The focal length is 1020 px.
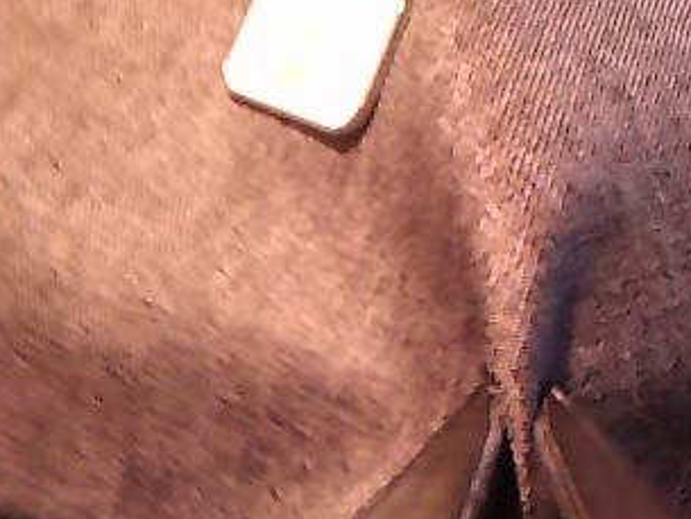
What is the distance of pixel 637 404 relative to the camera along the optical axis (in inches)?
5.79

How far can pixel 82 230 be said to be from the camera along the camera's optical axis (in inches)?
8.54

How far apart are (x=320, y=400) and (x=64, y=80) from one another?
93 mm

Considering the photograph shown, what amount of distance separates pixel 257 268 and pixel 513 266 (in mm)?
62

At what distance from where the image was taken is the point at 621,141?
0.162 m

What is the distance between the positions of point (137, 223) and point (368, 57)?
60 millimetres

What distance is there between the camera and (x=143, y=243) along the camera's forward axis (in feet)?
0.689

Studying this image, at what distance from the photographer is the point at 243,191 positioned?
0.660ft

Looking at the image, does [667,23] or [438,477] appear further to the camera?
[667,23]

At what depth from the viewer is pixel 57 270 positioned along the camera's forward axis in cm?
21.8

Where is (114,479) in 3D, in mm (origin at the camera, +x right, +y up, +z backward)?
(-44, -42, -211)

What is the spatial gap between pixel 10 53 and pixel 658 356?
0.503 feet

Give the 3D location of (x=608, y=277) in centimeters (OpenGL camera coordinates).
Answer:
(4.0, -0.3, -15.2)

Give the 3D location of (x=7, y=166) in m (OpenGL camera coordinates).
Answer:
(-0.069, 0.020, -0.225)

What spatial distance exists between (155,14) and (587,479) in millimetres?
153

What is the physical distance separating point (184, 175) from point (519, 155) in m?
0.078

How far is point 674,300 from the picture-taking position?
15.5 cm

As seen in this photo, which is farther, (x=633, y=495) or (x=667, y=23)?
(x=667, y=23)

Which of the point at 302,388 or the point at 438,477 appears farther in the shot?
the point at 302,388

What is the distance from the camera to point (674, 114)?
16.8cm

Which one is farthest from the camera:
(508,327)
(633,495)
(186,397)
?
(186,397)

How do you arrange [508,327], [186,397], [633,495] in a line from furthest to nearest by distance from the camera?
[186,397] > [508,327] > [633,495]

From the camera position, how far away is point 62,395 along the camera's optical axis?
0.217m
